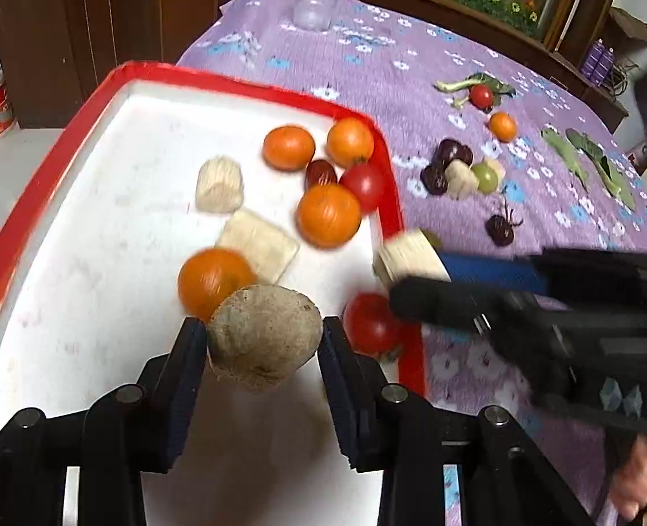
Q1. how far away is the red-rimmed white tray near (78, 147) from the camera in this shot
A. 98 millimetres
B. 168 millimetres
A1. B

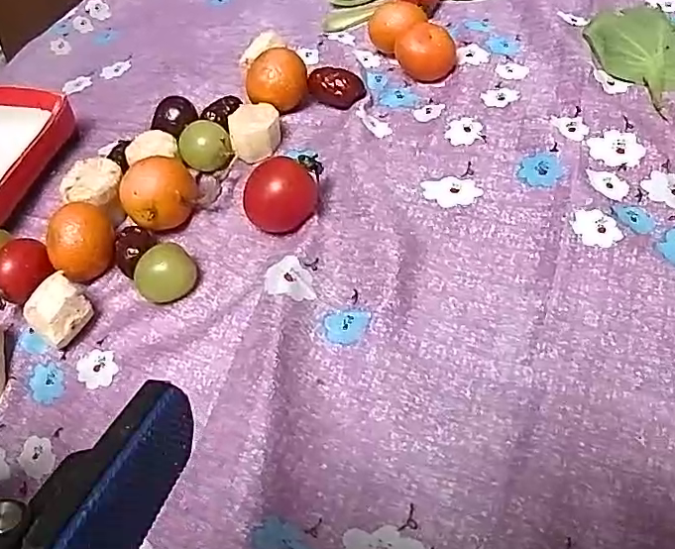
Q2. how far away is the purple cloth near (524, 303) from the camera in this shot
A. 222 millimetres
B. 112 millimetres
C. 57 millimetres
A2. A

